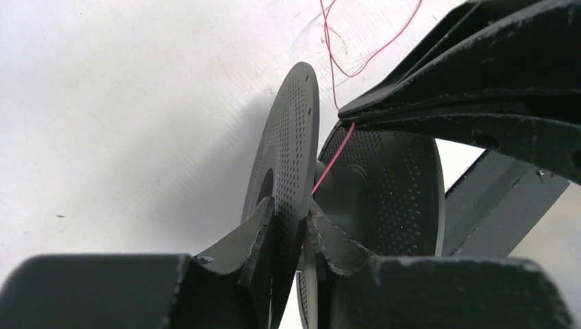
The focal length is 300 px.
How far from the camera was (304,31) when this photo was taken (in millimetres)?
309

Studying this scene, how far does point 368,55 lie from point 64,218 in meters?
0.347

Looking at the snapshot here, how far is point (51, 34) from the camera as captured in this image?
259 millimetres

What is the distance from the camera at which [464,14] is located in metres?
0.127

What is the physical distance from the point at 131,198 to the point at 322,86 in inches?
8.76

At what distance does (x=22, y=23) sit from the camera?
254 mm

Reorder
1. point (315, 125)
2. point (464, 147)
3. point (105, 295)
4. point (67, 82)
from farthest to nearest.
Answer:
1. point (464, 147)
2. point (67, 82)
3. point (315, 125)
4. point (105, 295)

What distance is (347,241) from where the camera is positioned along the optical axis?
0.088 m

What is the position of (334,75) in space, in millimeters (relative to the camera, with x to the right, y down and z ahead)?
(42, -101, 320)

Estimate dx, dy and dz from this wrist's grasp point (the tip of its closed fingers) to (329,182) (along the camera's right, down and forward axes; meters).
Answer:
(0.024, -0.010, 0.040)

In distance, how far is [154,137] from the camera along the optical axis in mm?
284

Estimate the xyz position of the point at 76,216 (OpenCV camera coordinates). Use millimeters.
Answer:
(-205, 44, 274)

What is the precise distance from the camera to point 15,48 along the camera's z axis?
0.254 meters

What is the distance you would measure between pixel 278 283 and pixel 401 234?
0.241 feet

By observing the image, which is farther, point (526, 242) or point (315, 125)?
point (526, 242)

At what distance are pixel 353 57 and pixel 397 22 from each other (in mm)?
68

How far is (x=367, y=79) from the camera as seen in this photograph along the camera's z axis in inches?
12.99

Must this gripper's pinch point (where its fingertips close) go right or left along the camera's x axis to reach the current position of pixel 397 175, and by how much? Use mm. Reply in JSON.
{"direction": "right", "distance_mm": 59}

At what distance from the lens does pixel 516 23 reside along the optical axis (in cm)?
6.8

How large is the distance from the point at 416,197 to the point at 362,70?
0.714 feet

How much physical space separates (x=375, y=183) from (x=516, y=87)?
0.367 ft

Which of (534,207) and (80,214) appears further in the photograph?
(534,207)

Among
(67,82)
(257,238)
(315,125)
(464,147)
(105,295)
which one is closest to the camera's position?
(105,295)

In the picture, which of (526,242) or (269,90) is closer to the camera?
(269,90)

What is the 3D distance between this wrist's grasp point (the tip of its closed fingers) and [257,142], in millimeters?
169

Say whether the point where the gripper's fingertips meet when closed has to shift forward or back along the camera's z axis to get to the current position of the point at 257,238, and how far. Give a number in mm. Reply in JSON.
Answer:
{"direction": "back", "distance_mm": 59}

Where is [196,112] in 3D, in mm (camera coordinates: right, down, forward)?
(-98, -56, 291)
